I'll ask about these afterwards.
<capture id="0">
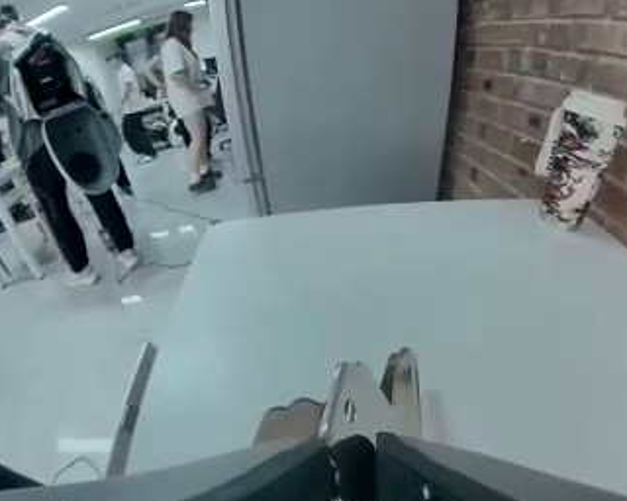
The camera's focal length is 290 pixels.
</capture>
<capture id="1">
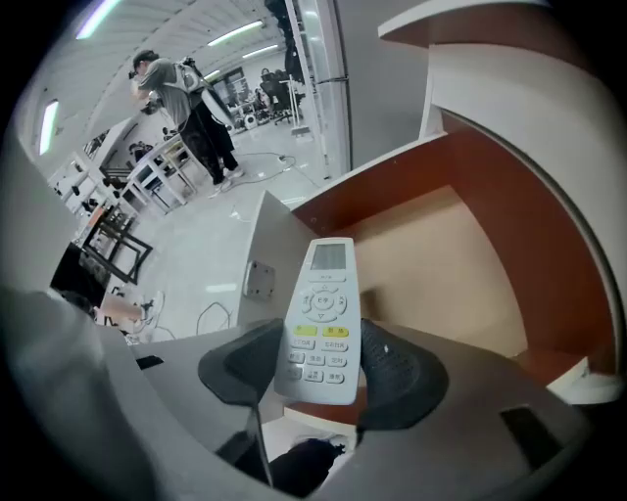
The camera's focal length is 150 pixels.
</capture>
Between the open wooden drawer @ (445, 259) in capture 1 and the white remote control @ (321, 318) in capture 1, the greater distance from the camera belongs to the open wooden drawer.
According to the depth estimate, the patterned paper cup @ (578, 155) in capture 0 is 28.4cm from the camera.
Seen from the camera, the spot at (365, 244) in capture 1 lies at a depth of 25.0cm.
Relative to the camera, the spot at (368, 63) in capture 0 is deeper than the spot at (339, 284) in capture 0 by 33.4cm.
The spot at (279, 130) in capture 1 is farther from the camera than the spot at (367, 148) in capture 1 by 177.8cm.
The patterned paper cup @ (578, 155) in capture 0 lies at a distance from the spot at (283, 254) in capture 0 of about 39.3cm.
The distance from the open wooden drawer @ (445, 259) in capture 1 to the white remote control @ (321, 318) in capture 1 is 18.5cm.
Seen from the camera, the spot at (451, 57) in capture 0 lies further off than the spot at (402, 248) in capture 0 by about 28.4cm.
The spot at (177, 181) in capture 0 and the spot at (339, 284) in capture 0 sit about 311.1cm from each other.
